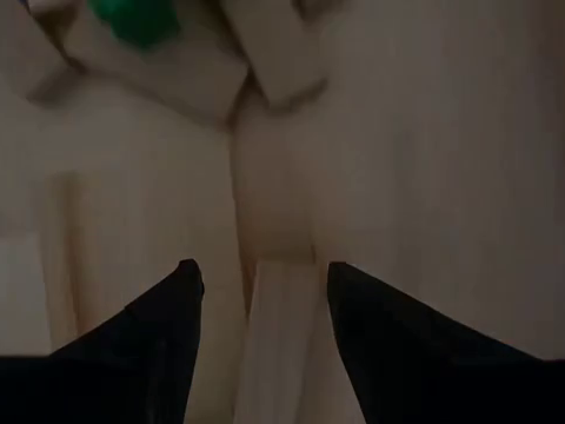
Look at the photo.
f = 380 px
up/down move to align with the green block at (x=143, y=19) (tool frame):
8 cm up
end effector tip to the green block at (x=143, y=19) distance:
10 cm
